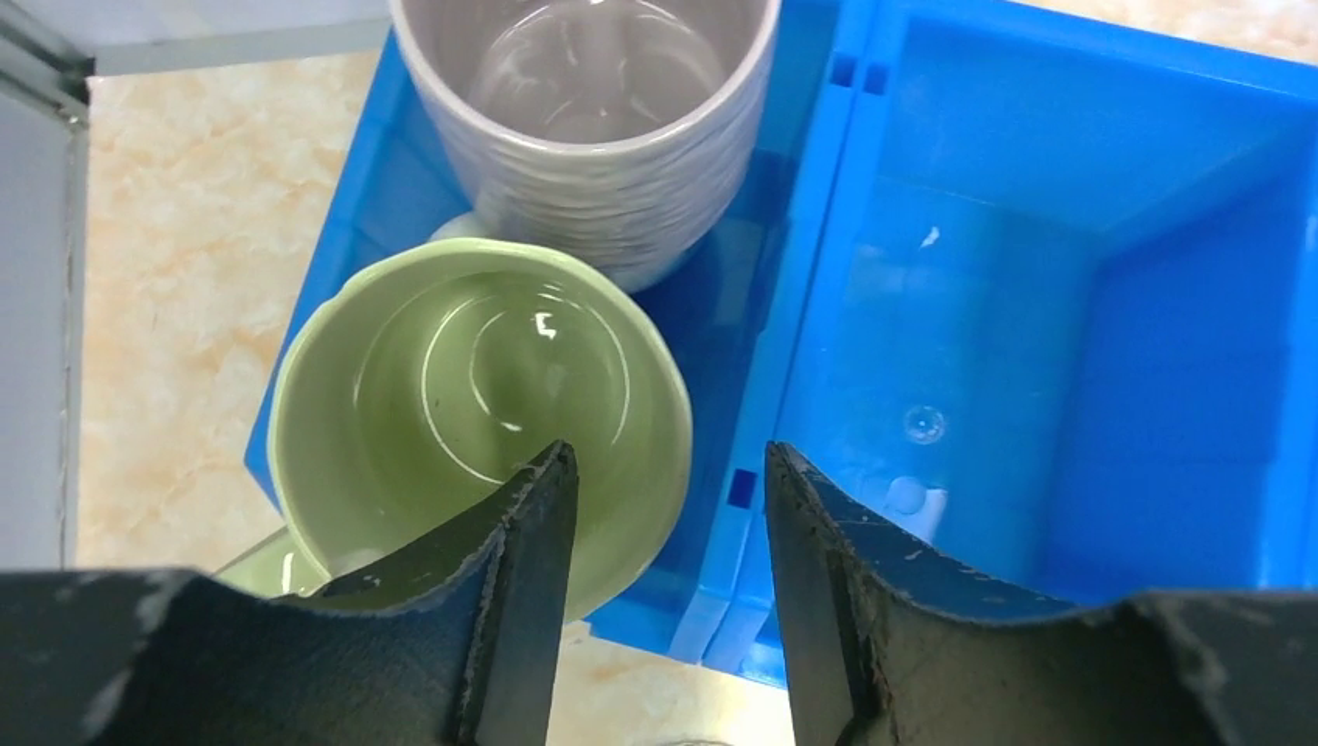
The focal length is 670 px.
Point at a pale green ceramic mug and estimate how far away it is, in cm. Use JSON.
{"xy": [477, 353], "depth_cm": 19.2}
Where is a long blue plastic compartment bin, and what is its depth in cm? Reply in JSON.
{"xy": [1054, 358], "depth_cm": 30.6}
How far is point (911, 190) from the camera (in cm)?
31.2
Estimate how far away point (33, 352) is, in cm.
33.6
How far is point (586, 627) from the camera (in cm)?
29.8
